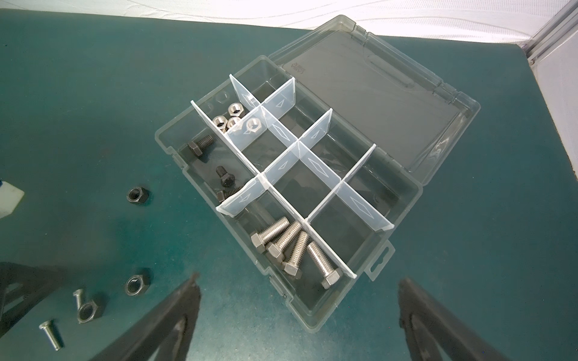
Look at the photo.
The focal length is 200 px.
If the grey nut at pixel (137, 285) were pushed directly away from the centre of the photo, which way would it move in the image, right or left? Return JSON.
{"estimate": "left"}
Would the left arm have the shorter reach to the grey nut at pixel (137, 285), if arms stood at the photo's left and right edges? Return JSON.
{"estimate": "yes"}
